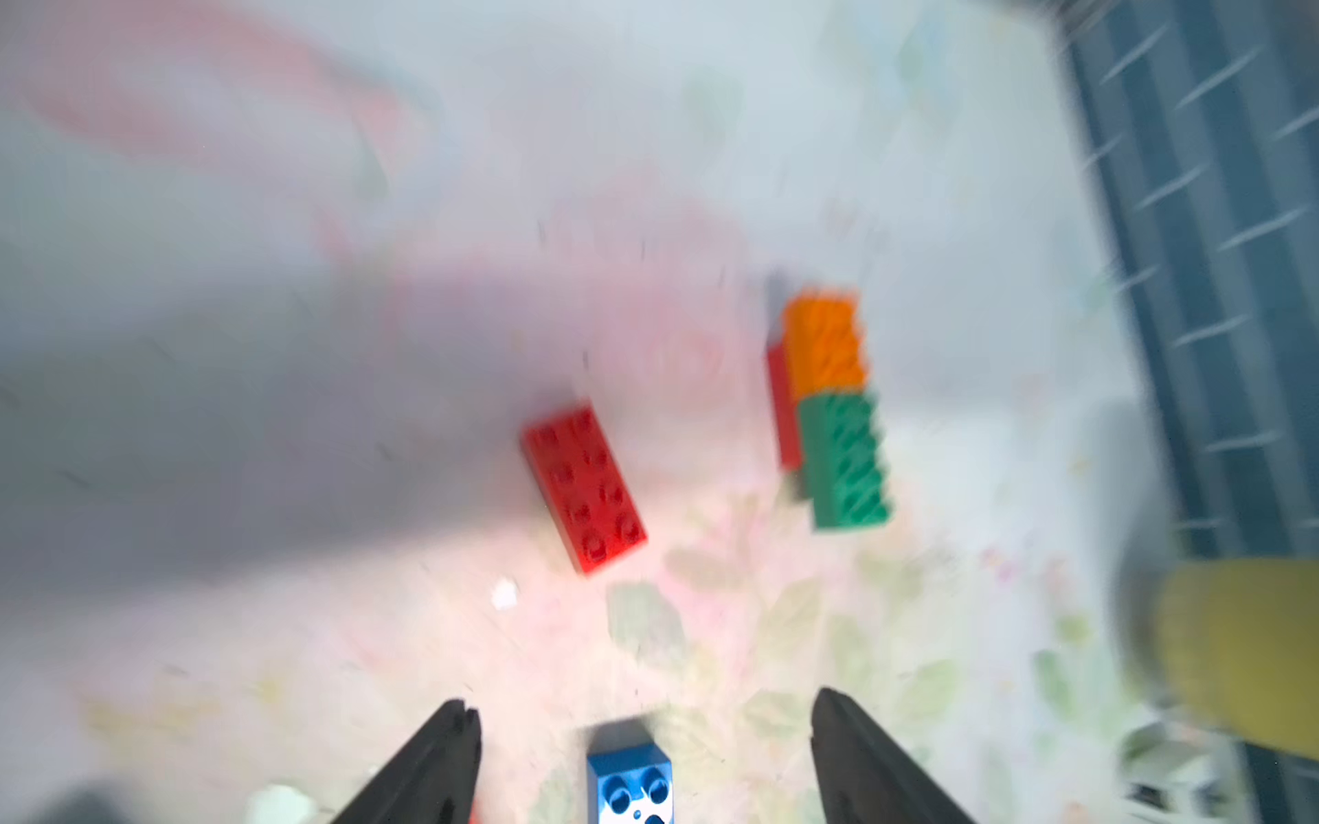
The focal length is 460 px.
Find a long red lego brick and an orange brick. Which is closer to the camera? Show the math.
Long red lego brick: at (565, 448), depth ≈ 18.6 cm
Orange brick: at (821, 341), depth ≈ 20.8 cm
Depths: 18.6 < 20.8
Answer: long red lego brick
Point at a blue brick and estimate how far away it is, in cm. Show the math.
Position in the image: (629, 776)
Edges: (588, 785), (672, 783)
Size in the image = √((672 - 588)² + (785 - 783)²) = 84 px
Actual size ≈ 3.4 cm
Depth = focal length × actual size / size in the image = 460 × 3.4 / 84 = 18.6 cm
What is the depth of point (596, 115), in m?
0.235
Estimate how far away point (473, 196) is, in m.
0.207
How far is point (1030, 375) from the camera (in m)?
0.324
